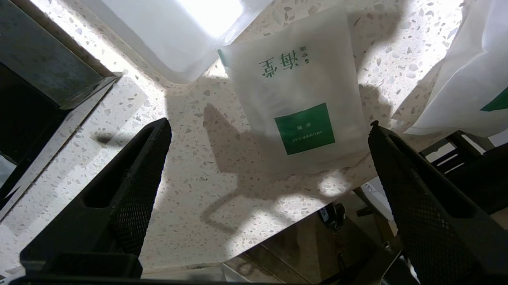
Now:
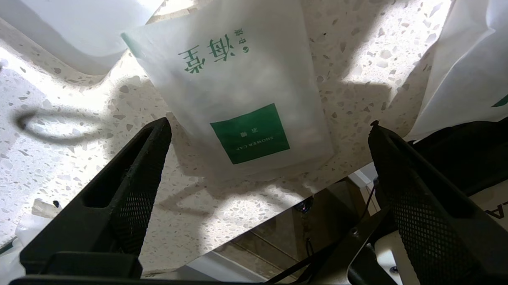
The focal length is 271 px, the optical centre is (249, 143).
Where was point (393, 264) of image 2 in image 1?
hidden
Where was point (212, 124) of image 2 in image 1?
[275, 118]
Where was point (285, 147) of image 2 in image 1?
[331, 141]
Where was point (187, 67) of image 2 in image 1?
[264, 73]
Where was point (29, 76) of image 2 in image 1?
[139, 82]
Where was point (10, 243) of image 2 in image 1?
hidden
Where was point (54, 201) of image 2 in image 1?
hidden
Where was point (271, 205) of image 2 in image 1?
[313, 199]
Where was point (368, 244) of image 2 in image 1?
[401, 256]
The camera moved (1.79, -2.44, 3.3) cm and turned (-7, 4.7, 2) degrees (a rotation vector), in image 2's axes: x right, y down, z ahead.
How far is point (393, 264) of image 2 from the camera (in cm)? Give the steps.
In image 1: hidden, so can't triangulate
Depth ≈ 25.1 cm
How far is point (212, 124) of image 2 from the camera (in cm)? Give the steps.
In image 1: (275, 118)
Lens distortion: small
Without the rotation = (275, 118) rotated by (7, -4.7, -2) degrees = (251, 84)
Parallax in y = 84 − 124 = -40 px
Pixels from centre = 84 − 143 = -59 px
Depth = (focal length × move down − pixels from centre × move ahead) ÷ parallax = (271 × (-2.44) − (-59) × 3.3) ÷ (-40) = (-661.24 − (-194.7)) ÷ (-40) = -466.54 ÷ (-40) = 11.7 cm
